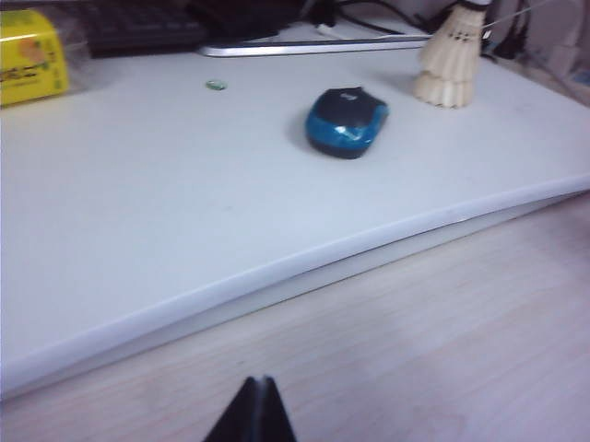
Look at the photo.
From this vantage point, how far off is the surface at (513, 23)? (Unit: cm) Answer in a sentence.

In this image, the depth of the surface at (513, 23) is roughly 70.2 centimetres.

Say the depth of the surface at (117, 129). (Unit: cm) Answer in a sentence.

The camera depth at the surface at (117, 129) is 31.1 centimetres.

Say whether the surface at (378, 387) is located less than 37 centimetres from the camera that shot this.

Yep.

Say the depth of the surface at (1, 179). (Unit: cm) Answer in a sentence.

The surface at (1, 179) is at a depth of 25.0 centimetres.

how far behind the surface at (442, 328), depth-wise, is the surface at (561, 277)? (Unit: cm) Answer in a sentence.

Taking the surface at (442, 328) as the reference, the surface at (561, 277) is farther away by 5.4 centimetres.

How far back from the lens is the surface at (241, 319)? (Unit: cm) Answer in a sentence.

The camera sees the surface at (241, 319) at a depth of 26.3 centimetres.

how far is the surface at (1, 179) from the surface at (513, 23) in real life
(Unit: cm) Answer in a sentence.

The estimated distance from the surface at (1, 179) to the surface at (513, 23) is 76.3 centimetres.

